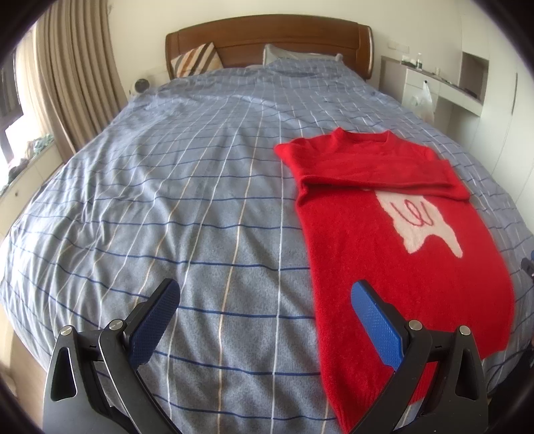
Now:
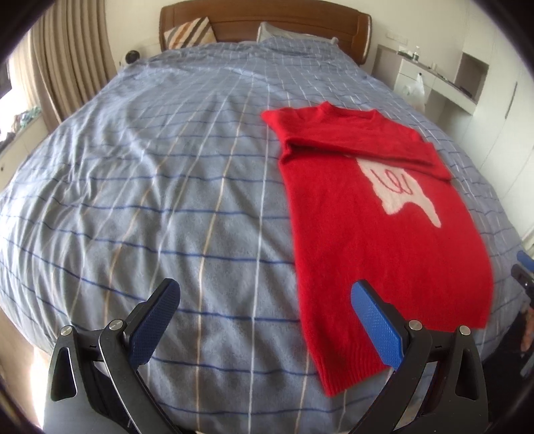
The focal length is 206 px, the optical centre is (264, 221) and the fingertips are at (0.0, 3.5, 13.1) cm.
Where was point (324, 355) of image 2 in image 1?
[343, 403]
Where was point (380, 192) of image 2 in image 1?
[401, 229]
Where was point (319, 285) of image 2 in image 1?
[339, 338]
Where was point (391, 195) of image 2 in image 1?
[413, 230]
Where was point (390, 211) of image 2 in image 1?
[412, 249]
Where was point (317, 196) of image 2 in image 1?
[336, 240]
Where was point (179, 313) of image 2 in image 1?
[199, 367]
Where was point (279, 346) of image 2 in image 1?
[300, 396]
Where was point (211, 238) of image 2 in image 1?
[229, 294]
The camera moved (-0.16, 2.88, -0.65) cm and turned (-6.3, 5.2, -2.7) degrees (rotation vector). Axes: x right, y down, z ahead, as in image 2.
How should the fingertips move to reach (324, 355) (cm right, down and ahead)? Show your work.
In image 1: (343, 403)
Lens distortion: too large to triangulate
Depth by eye: about 13.3 cm
Right of the camera: about 4.7 cm
Down from the camera: about 10.6 cm
From the fingertips = (right, down, depth) - fingertips = (4.7, 10.6, 13.3) - (0.0, 3.5, 13.1) = (4.7, 7.1, 0.2) cm
Between the fingers? no
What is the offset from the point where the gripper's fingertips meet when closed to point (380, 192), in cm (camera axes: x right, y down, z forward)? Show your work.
In image 1: (401, 229)
Lens distortion: too large to triangulate
Depth by eye: about 22.8 cm
Right of the camera: about 14.7 cm
Down from the camera: about -3.6 cm
From the fingertips = (right, down, depth) - fingertips = (14.7, -3.6, 22.8) - (0.0, 3.5, 13.1) = (14.7, -7.1, 9.7) cm
Between the fingers? no
